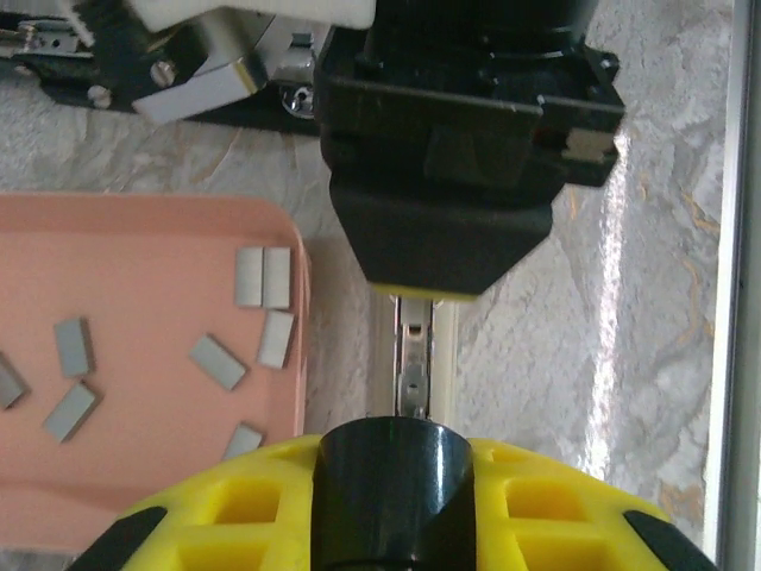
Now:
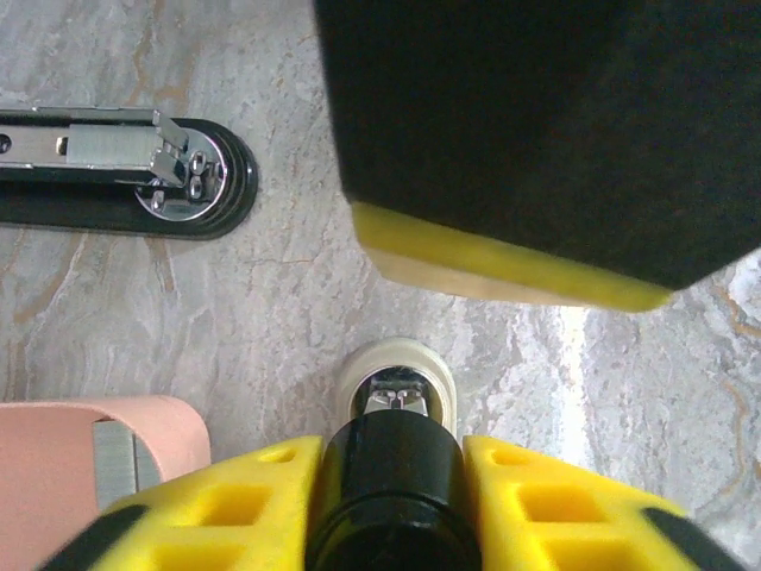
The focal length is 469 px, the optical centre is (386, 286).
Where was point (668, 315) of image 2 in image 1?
[645, 209]
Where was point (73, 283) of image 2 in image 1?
[229, 160]
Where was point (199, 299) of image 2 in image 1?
[312, 175]
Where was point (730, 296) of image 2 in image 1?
[693, 200]
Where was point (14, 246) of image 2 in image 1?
[194, 134]
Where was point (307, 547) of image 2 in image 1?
on the gripper
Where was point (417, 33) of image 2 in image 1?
moved
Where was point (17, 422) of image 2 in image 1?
[185, 248]
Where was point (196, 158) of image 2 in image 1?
hidden
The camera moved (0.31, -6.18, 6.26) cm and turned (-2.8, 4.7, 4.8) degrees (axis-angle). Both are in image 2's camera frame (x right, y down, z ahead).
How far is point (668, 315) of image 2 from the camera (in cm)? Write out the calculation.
Match in image 1: (645, 209)
Lens distortion: small
Corrected for the turn = (645, 209) rotated by (2.8, -4.7, -4.8) degrees = (591, 170)
Parallax in y = 170 - 315 = -145 px
Pixels from centre = 170 - 286 = -116 px
Depth = (focal length * move down - pixels from centre * move ahead) / parallax = (469 * (-6.18) - (-116) * 6.26) / (-145) = (-2898.42 - (-726.16)) / (-145) = -2172.26 / (-145) = 15.0 cm
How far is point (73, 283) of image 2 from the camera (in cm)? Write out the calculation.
Match in image 1: (229, 160)
Lens distortion: small
Corrected for the turn = (229, 160) rotated by (2.8, -4.7, -4.8) degrees = (171, 146)
Parallax in y = 146 - 283 = -137 px
Pixels from centre = 146 - 286 = -140 px
Depth = (focal length * move down - pixels from centre * move ahead) / parallax = (469 * (-6.18) - (-140) * 6.26) / (-137) = (-2898.42 - (-876.4)) / (-137) = -2022.02 / (-137) = 14.8 cm
